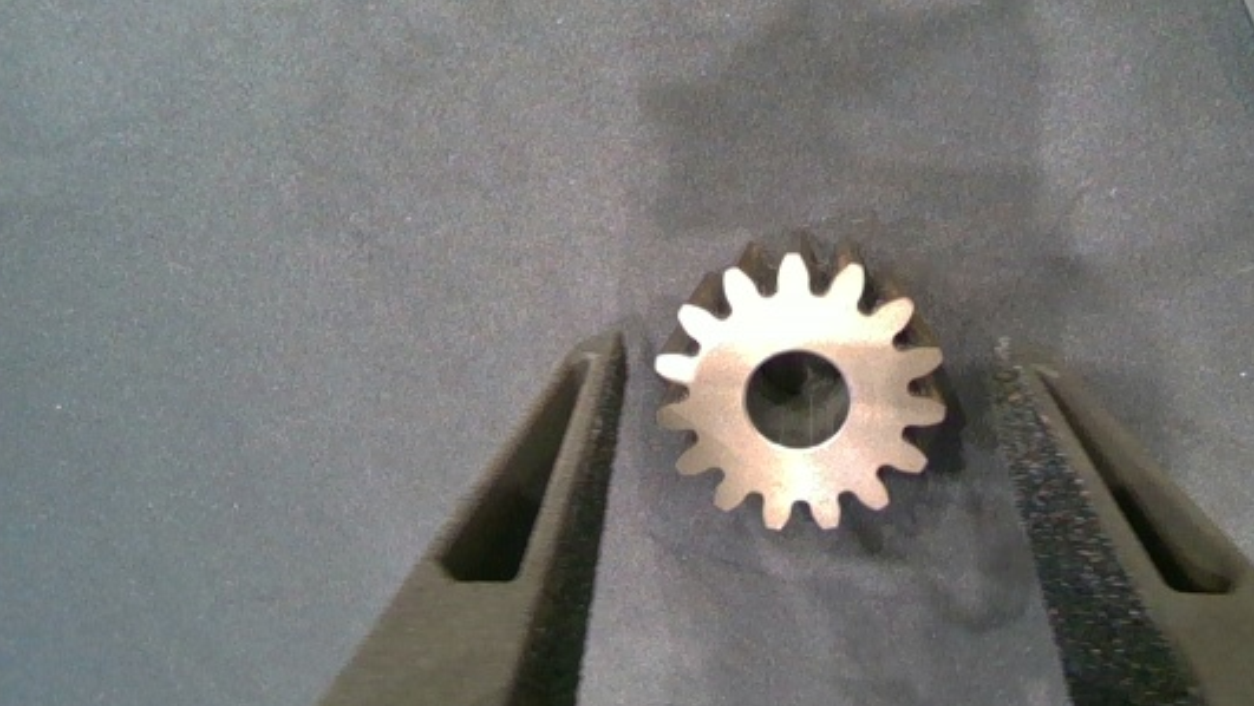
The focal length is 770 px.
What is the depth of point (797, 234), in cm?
12.6
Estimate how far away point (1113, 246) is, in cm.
12.3
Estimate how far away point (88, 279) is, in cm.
13.9
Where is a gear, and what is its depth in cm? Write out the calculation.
Pixel: (799, 407)
Opposite edges: (794, 253), (805, 503)
Size in the image = √((805 - 794)² + (503 - 253)²) = 250 px
Physical size ≈ 3.8 cm
Depth = focal length · physical size / size in the image = 770 · 3.8 / 250 = 11.7 cm
